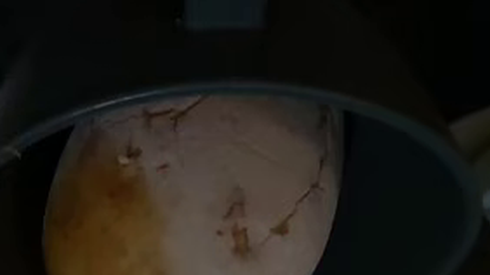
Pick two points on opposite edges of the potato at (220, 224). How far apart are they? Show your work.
True span ≈ 5.2 cm
Edges: (46, 224), (331, 224)
Span in pixels = 331 - 46 = 285 px
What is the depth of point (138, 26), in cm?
9.4
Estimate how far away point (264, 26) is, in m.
0.090
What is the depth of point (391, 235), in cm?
13.5
